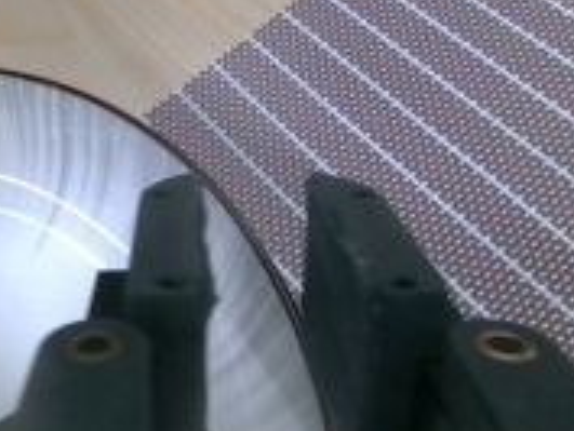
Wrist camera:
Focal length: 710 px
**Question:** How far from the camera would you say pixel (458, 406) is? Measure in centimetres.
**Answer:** Close to 6.9 cm.

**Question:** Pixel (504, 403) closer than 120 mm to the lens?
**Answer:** yes

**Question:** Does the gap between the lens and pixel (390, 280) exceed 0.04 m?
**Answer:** yes

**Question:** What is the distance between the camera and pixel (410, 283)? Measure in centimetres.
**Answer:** That's 7.8 cm.

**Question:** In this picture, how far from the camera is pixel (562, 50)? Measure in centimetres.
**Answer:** Its depth is about 18.7 cm.

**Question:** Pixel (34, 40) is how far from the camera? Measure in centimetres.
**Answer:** The camera is 20.4 cm from pixel (34, 40).

